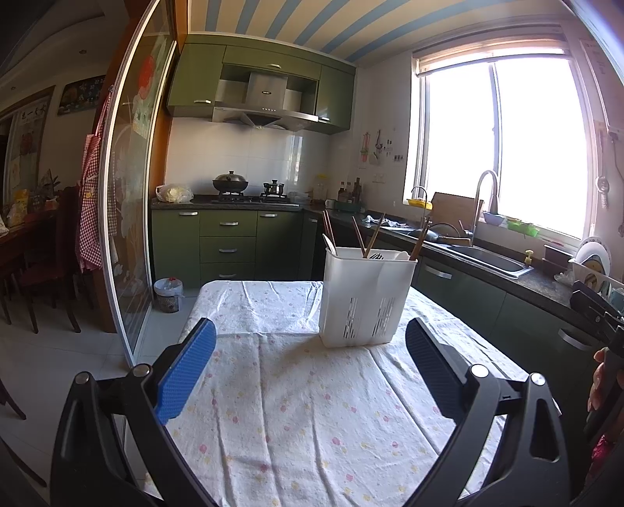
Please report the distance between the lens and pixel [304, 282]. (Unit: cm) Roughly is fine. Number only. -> 64
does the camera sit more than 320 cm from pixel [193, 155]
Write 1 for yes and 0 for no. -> 0
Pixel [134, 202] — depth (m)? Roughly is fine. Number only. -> 1.19
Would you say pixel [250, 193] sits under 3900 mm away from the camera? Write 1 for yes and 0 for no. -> 1
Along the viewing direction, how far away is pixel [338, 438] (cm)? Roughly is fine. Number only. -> 21
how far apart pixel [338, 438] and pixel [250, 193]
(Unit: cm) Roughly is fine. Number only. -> 238
